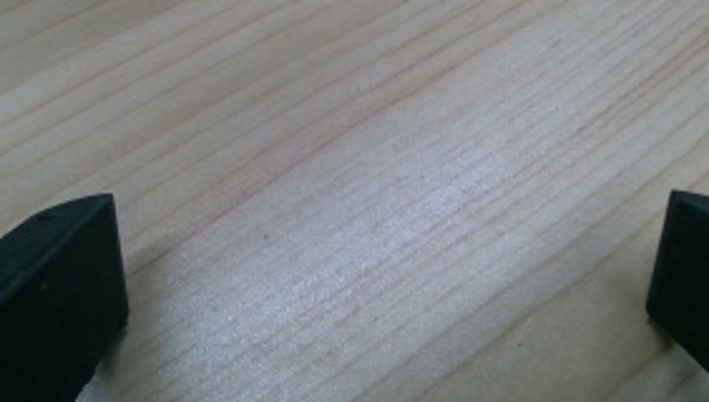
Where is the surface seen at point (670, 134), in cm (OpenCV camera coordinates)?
(8.2, -1.8, 14.6)

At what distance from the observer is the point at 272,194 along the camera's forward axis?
0.442 feet

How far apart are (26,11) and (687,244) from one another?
180 mm

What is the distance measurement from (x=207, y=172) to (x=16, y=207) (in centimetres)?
4.8

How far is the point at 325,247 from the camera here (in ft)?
0.424

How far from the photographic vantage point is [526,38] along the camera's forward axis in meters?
0.159

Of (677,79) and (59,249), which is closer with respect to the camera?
(59,249)

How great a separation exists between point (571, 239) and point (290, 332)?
69 mm

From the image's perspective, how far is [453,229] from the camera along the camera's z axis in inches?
5.20

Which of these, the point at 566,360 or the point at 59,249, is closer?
the point at 59,249

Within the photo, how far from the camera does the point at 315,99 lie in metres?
0.148

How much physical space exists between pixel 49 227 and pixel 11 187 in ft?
0.229

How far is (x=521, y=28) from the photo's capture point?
0.161 metres

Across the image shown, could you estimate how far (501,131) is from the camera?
5.70 inches

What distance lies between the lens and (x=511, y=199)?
13.6cm

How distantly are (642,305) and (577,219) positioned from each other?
0.077ft

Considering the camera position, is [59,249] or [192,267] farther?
[192,267]

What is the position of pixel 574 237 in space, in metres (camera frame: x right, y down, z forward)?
(0.052, 0.009, 0.132)

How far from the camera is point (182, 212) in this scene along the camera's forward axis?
0.132 meters

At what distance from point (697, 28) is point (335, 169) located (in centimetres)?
11.6

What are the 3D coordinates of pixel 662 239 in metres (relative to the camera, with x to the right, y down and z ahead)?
(0.052, 0.007, 0.096)
